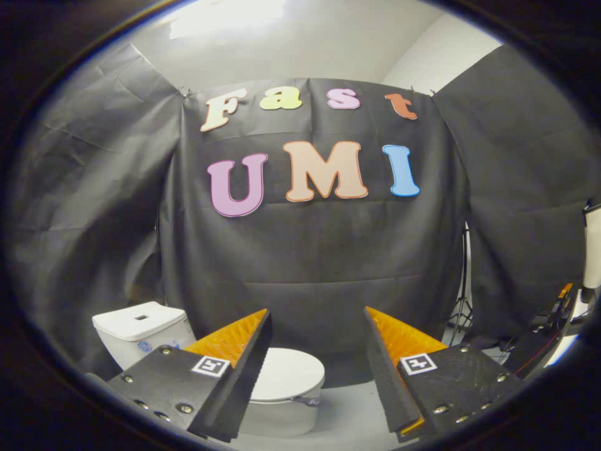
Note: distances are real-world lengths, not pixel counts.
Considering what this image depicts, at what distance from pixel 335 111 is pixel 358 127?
164 mm

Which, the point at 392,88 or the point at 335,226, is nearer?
the point at 335,226

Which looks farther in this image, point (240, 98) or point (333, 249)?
point (240, 98)

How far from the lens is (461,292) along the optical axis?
761 millimetres

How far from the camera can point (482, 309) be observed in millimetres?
597

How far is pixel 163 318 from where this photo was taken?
1.457 feet

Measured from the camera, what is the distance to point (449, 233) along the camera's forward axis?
0.804 m

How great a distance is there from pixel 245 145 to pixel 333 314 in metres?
0.955

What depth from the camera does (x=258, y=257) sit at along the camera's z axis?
835 mm

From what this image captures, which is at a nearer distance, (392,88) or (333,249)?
(333,249)

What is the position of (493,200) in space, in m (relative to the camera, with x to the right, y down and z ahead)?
(0.915, -0.154, 0.649)

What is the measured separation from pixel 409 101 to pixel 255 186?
1.119 m

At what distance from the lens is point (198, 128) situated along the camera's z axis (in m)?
0.930

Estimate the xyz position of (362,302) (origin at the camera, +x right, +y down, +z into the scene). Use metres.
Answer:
(0.250, 0.360, 0.757)

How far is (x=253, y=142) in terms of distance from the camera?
35.27 inches

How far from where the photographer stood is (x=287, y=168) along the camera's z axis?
866 mm

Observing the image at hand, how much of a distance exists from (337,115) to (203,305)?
126.0 cm
